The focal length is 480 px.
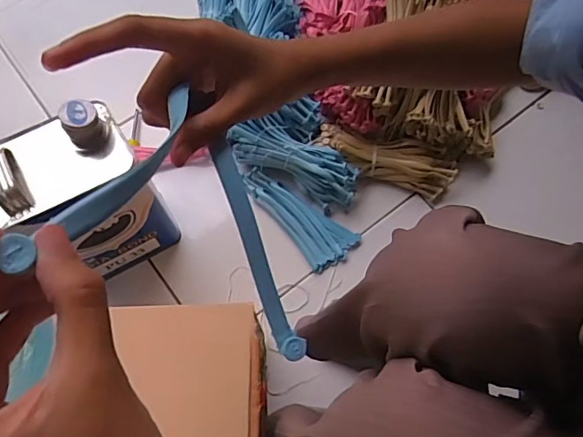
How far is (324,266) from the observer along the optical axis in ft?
2.329

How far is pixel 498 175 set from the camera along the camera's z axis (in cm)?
87.4

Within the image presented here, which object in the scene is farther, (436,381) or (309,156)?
(309,156)

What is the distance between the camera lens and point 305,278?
0.708 metres

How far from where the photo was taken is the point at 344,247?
0.719 meters

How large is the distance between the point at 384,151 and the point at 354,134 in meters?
0.053

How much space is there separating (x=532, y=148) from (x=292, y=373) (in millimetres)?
561

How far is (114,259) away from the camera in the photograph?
2.201 feet

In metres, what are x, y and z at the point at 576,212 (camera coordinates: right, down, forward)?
(0.521, -0.012, 0.876)

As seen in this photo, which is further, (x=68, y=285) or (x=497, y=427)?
(x=497, y=427)

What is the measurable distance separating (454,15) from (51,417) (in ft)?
1.101

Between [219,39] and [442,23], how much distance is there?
0.170 m

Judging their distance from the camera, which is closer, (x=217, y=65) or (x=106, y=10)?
(x=217, y=65)

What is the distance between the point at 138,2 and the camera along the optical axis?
103.5cm

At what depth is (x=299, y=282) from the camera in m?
0.708

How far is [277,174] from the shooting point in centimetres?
75.5

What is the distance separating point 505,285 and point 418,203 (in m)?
0.461

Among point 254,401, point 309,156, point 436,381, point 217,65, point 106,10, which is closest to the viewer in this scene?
point 217,65

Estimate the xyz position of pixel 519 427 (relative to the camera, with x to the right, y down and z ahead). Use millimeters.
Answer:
(139, 128, 293)

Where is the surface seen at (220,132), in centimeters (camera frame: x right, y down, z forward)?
(-3.8, -4.6, 25.8)

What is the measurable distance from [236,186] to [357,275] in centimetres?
47.6

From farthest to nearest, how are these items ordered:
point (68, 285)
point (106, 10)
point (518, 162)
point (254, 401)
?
point (106, 10) > point (518, 162) > point (254, 401) > point (68, 285)

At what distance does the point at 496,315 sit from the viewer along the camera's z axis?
0.293 m
